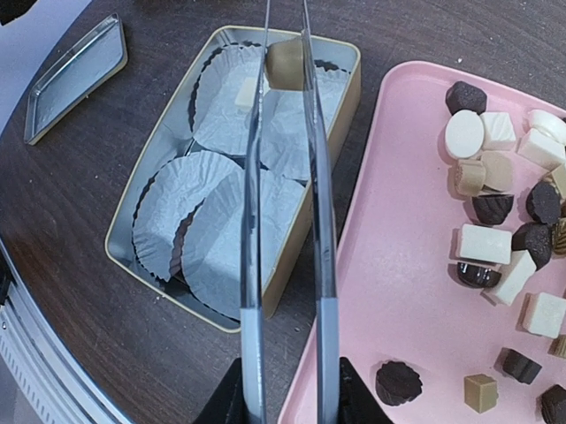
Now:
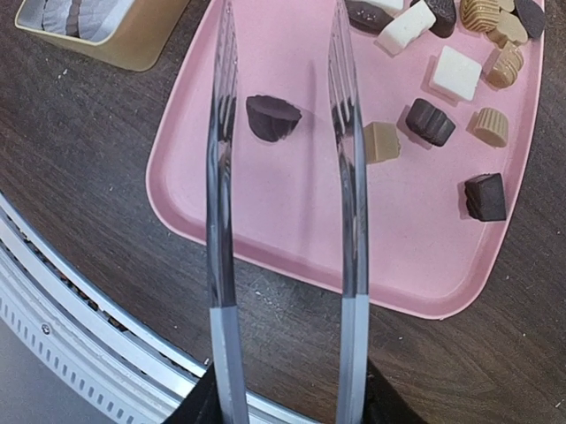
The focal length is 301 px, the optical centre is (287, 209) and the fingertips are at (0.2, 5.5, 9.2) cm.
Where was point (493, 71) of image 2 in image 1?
out of view
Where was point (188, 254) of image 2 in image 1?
out of view
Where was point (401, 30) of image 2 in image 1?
[508, 292]
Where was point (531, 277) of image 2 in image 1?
out of view
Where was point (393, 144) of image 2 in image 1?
[493, 398]
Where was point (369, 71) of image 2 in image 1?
[474, 321]
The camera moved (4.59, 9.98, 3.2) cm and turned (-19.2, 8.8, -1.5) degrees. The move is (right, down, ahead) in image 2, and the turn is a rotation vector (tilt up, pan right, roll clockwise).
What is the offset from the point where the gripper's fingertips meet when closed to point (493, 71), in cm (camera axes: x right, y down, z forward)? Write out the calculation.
Same point in image 1: out of view, so can't triangulate
Estimated depth ~ 14.2 cm
Right of the camera ~ 12.8 cm
Down from the camera ~ -8.6 cm
From the fingertips = (right, down, depth) - fingertips = (12.8, -8.6, 14.2) - (0.2, 5.5, 9.2) = (12.6, -14.1, 5.0) cm
Between the fingers? no
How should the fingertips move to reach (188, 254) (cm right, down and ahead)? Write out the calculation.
Same point in image 1: out of view, so can't triangulate
Estimated depth ~ 18.1 cm
Right of the camera ~ -6.2 cm
Down from the camera ~ 2.8 cm
From the fingertips = (right, down, depth) - fingertips = (-6.2, 2.8, 18.1) - (0.2, 5.5, 9.2) = (-6.4, -2.7, 8.9) cm
Between the fingers? no
